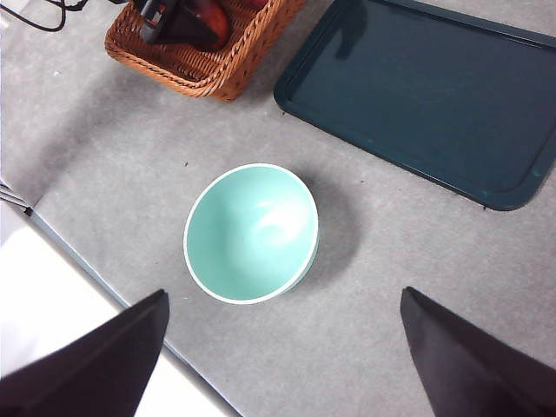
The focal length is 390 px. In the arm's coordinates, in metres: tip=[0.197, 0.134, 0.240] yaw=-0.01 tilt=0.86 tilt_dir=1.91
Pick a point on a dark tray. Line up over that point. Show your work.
Dark tray: at (425, 96)
Going straight down, the gripper lands at: (382, 352)
Gap right in the image ≈ 0.060 m
Gap up in the image ≈ 0.223 m
Image right, in the arm's axes = (cos(yaw), sin(yaw)) = (cos(-0.01), sin(-0.01)) = (1.000, -0.010)
Image up, in the arm's axes = (-sin(yaw), cos(yaw)) = (0.010, 1.000)
Move = gap right × image right + gap up × image up = 0.060 × (1.000, -0.010) + 0.223 × (0.010, 1.000) = (0.062, 0.222) m
New position = tip + move = (0.197, 0.134) + (0.062, 0.222) = (0.259, 0.356) m
Distance to move = √(0.062² + 0.222²) = 0.230 m
Lined up to begin with (within 0.02 m)? 0.230 ≥ 0.02, so no
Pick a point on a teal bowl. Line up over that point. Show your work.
Teal bowl: at (253, 233)
Going straight down, the gripper lands at: (382, 352)
Gap right in the image ≈ -0.112 m
Gap up in the image ≈ 0.109 m
Image right, in the arm's axes = (cos(yaw), sin(yaw)) = (cos(-0.01), sin(-0.01)) = (1.000, -0.010)
Image up, in the arm's axes = (-sin(yaw), cos(yaw)) = (0.010, 1.000)
Move = gap right × image right + gap up × image up = -0.112 × (1.000, -0.010) + 0.109 × (0.010, 1.000) = (-0.111, 0.110) m
New position = tip + move = (0.197, 0.134) + (-0.111, 0.110) = (0.086, 0.244) m
Distance to move = √((-0.111)² + 0.110²) = 0.156 m
Lined up to begin with (within 0.02 m)? 0.156 ≥ 0.02, so no
